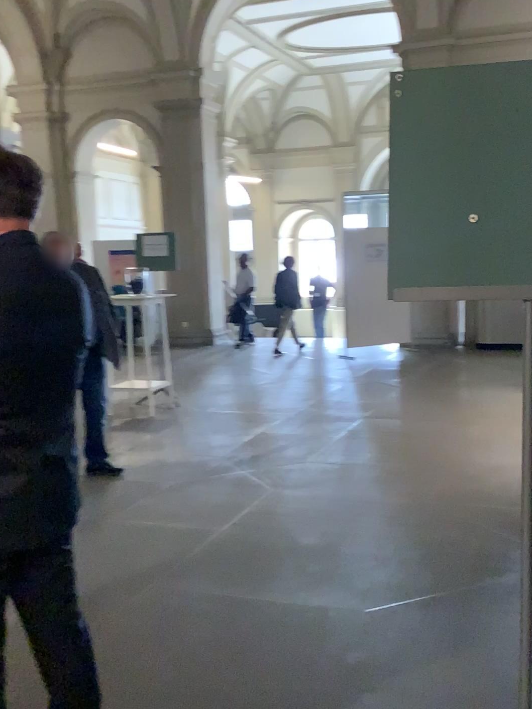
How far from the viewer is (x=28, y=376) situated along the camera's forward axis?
190cm

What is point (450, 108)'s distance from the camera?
1.40 metres

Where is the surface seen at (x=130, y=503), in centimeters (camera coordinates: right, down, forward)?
(-83, 92, 491)

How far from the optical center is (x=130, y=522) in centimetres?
458

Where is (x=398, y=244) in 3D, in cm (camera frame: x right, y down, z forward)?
(23, -19, 141)

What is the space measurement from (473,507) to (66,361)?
3.25 meters

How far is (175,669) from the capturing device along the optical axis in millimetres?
2927

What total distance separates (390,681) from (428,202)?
200 cm

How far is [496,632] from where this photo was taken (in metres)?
3.12

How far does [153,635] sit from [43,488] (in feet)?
4.83

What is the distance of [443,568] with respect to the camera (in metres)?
3.77

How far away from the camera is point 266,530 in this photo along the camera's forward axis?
442 centimetres

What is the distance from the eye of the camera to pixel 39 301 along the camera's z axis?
75.0 inches

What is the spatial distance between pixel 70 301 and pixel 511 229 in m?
1.07

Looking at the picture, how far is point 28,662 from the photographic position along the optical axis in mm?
2976

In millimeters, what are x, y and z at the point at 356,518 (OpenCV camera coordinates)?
(516, 938, 4542)
